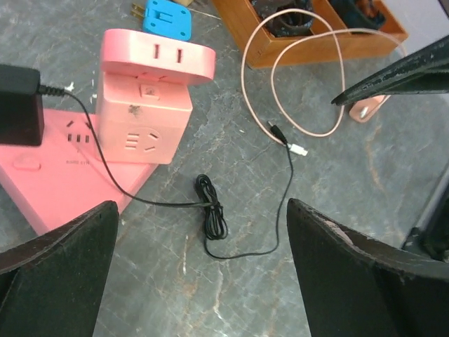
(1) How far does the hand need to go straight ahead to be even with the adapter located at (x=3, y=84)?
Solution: 0.071 meters
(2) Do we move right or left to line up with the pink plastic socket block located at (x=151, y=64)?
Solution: left
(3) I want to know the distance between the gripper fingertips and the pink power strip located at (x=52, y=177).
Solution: 0.117 meters
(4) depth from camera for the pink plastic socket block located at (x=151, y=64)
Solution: 0.159 meters
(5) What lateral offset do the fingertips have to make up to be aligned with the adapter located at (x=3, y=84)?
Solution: left 0.117 meters
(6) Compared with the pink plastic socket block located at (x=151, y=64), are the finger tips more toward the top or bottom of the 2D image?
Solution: bottom
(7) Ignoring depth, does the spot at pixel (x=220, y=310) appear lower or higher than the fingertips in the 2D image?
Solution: lower
